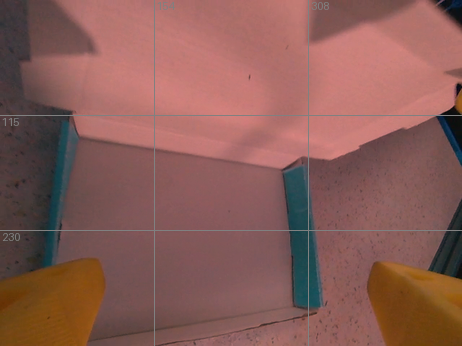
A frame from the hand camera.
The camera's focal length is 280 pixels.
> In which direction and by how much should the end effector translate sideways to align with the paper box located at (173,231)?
4.6cm to the left
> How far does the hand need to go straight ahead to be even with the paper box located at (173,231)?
about 10.0cm
